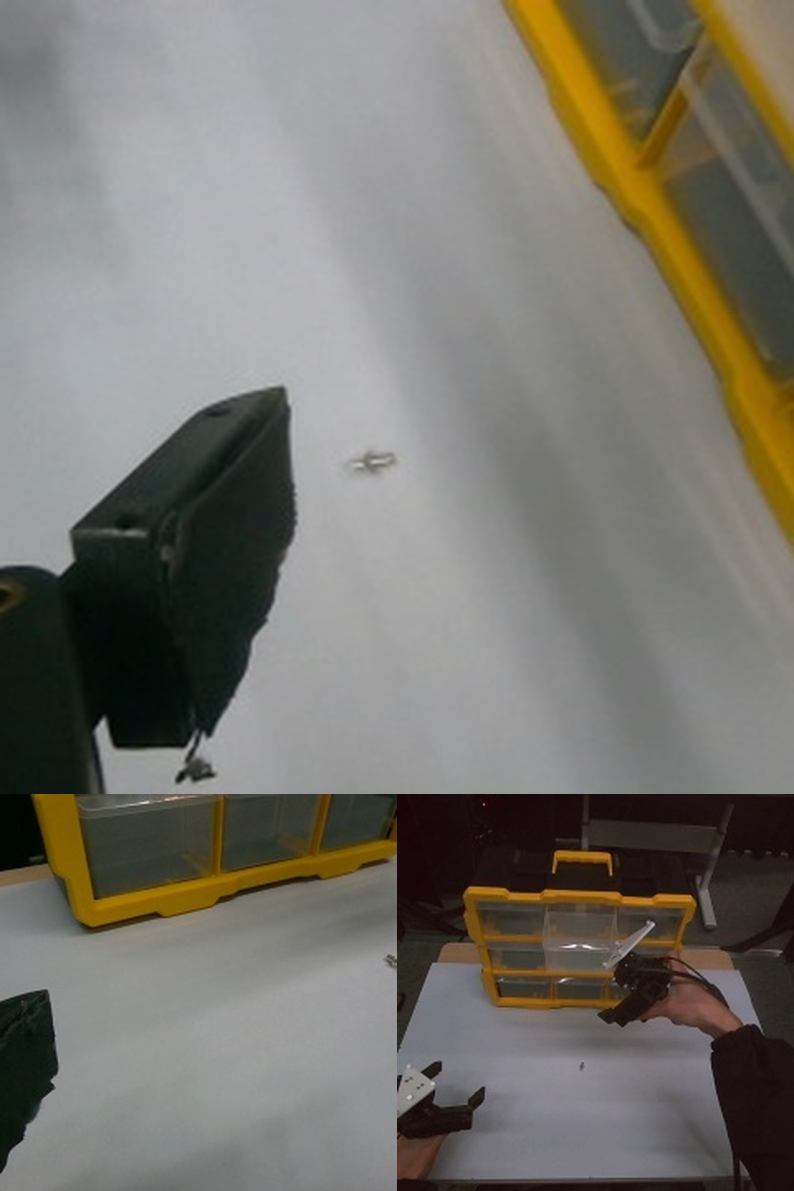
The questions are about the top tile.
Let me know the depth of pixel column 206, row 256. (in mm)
327 mm.
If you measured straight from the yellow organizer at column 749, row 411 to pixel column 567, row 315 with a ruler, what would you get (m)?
0.087 m.
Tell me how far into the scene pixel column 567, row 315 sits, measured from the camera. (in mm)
314 mm.
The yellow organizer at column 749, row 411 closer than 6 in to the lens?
No.
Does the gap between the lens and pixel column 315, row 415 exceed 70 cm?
No.
